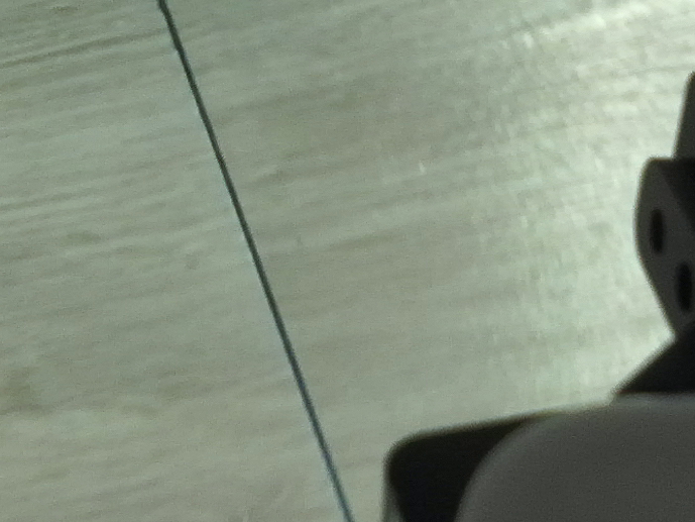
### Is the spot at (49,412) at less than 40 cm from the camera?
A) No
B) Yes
B)

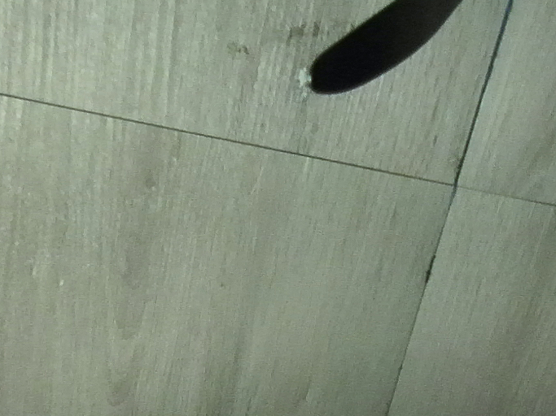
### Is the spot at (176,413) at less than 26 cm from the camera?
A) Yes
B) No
B)

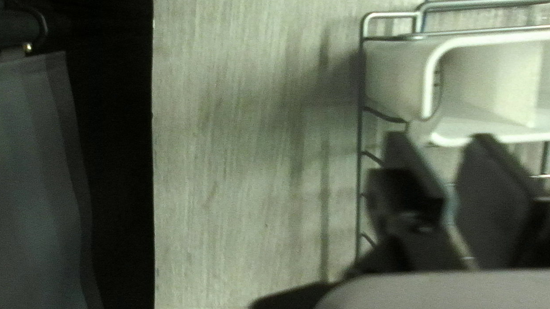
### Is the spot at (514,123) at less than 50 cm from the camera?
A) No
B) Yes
B)

